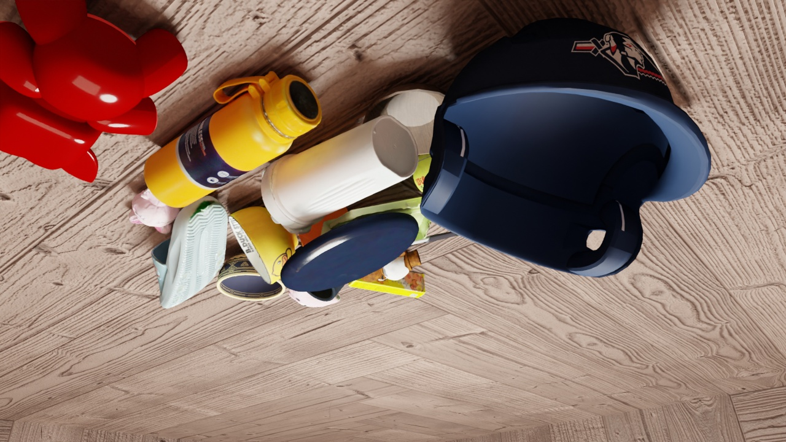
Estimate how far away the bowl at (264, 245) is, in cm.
83.1
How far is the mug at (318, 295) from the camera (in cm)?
92.3
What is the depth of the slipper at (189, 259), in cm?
85.3
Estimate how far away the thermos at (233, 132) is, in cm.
64.3
